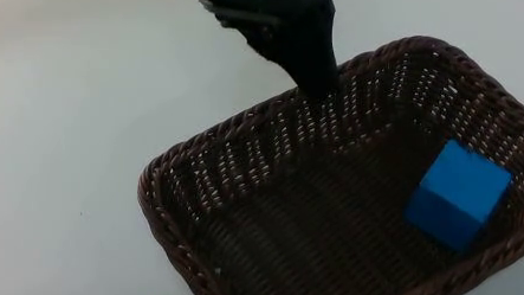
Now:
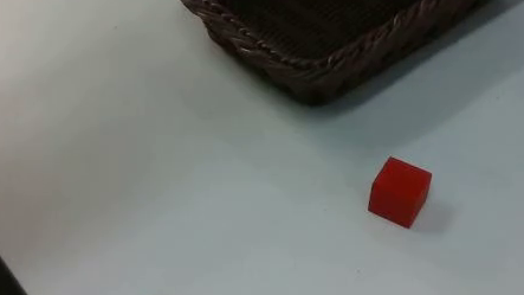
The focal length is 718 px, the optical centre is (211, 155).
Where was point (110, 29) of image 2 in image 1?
[74, 220]
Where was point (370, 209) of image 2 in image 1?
out of view
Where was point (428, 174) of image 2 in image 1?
out of view
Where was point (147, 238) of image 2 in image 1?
out of view
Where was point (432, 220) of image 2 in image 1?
out of view
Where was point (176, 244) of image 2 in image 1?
out of view
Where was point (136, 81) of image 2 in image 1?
out of view
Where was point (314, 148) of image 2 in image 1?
out of view
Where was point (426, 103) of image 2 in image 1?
out of view
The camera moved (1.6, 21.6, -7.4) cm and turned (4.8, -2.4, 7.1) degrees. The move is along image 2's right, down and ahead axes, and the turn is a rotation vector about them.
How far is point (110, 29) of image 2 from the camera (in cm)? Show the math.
In image 1: (74, 220)
Lens distortion: small
With the camera's turn undone = (74, 220) rotated by (-4.8, 2.4, -7.1) degrees = (116, 295)
Disparity in y = 295 - 29 = 266 px
Pixels from centre = 295 - 155 = 140 px
Depth = (focal length × move down - pixels from centre × move ahead) / disparity = (718 × 21.6 - 140 × (-7.4)) / 266 = (15508.8 - (-1036)) / 266 = 16544.8 / 266 = 62.2 cm
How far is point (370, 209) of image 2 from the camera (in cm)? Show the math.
In image 1: out of view, so can't triangulate
Estimated depth ≈ 47.1 cm
